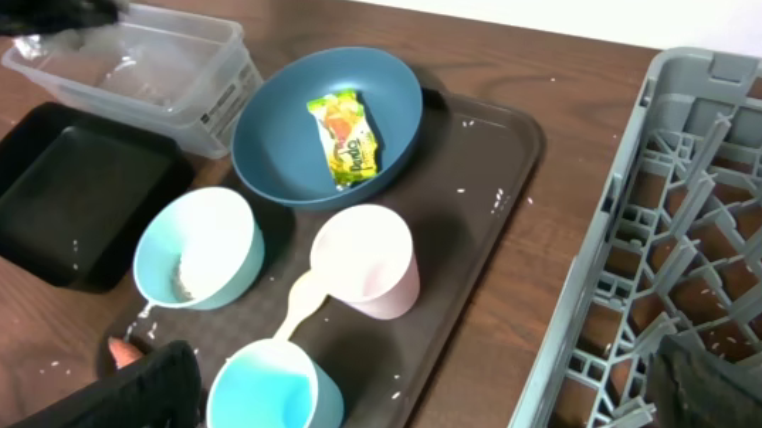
| the yellow wrapper at x=345, y=133 L-R distance from jaws | 7.3 cm left |
| the light blue cup at x=210, y=214 from gripper fingertips | 42.0 cm |
| the yellow wrapper at x=345, y=133 distance to camera | 46.0 cm |
